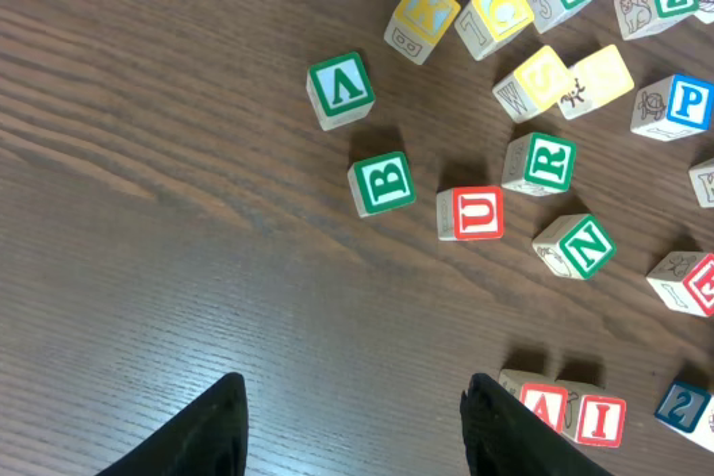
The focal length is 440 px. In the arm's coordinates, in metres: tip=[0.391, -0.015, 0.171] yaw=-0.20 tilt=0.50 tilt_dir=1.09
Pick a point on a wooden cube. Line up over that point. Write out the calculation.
Wooden cube: at (693, 283)
Going straight down, the gripper lands at: (307, 304)
Gap right in the picture: about 0.237 m
Gap up in the picture: about 0.017 m
Picture right, in the arm's axes = (cos(yaw), sin(yaw)) = (cos(-0.20), sin(-0.20)) = (0.980, -0.199)
Picture up, in the arm's axes = (-sin(yaw), cos(yaw)) = (0.199, 0.980)
Move = gap right * picture right + gap up * picture up = 0.237 * (0.980, -0.199) + 0.017 * (0.199, 0.980) = (0.236, -0.031) m
New position = tip + move = (0.391, -0.015) + (0.236, -0.031) = (0.627, -0.046) m
Length of the move = sqrt(0.236^2 + (-0.031)^2) = 0.238 m
Lined up before the move (within 0.02 m)? 0.238 >= 0.02, so no
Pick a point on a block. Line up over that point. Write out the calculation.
Block: at (380, 176)
Going straight down, the gripper lands at: (307, 304)
Gap right in the picture: about 0.038 m
Gap up in the picture: about 0.076 m
Picture right, in the arm's axes = (cos(yaw), sin(yaw)) = (cos(-0.20), sin(-0.20)) = (0.980, -0.199)
Picture up, in the arm's axes = (-sin(yaw), cos(yaw)) = (0.199, 0.980)
Move = gap right * picture right + gap up * picture up = 0.038 * (0.980, -0.199) + 0.076 * (0.199, 0.980) = (0.052, 0.067) m
New position = tip + move = (0.391, -0.015) + (0.052, 0.067) = (0.443, 0.052) m
Length of the move = sqrt(0.052^2 + 0.067^2) = 0.085 m
Lined up before the move (within 0.02 m)? 0.085 >= 0.02, so no
